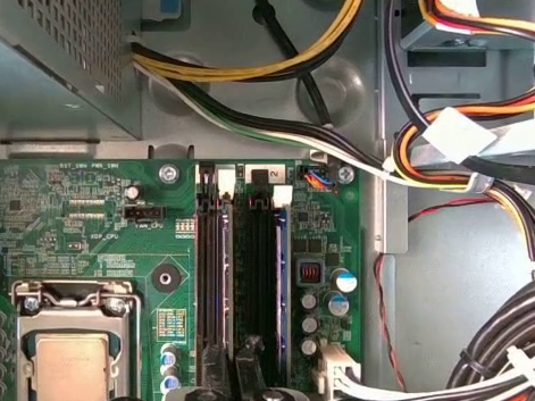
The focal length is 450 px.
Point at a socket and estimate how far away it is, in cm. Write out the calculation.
Position in the image: (73, 369)
Endpoints: (16, 359), (141, 354)
Size in pixels = √((141 - 16)² + (359 - 354)²) = 125 px
Actual size ≈ 5.1 cm
Depth = focal length × actual size / size in pixels = 450 × 5.1 / 125 = 18.4 cm
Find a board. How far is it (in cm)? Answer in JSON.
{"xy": [68, 222], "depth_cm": 18.8}
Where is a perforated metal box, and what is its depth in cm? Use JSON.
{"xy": [11, 16], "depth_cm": 7.1}
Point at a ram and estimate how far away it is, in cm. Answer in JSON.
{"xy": [226, 277], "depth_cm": 16.7}
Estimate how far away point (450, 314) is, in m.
0.20
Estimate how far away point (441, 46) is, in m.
0.18
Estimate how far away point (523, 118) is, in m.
0.12
